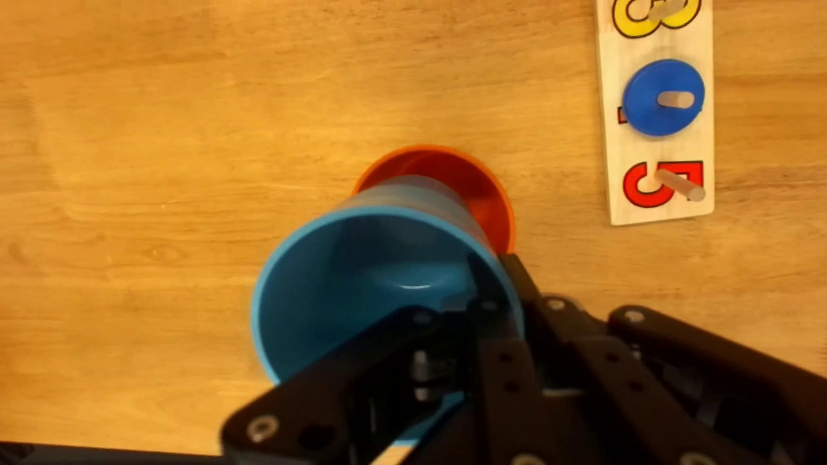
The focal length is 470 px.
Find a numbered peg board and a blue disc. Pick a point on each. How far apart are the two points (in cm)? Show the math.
Numbered peg board: pixel (653, 31), depth ≈ 24.2 cm
Blue disc: pixel (667, 75), depth ≈ 23.8 cm
Offset in the image plane ≈ 2.4 cm
Depth offset = 24.2 - 23.8 = 0.4 cm
Distance = √(offset in the image plane² + depth offset²) = √(2.4² + 0.4²) = 2.4 cm
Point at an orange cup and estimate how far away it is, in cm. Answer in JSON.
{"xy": [437, 162], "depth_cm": 28.7}
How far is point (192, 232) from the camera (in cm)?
33.8
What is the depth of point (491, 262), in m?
0.134
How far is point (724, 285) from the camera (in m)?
0.283
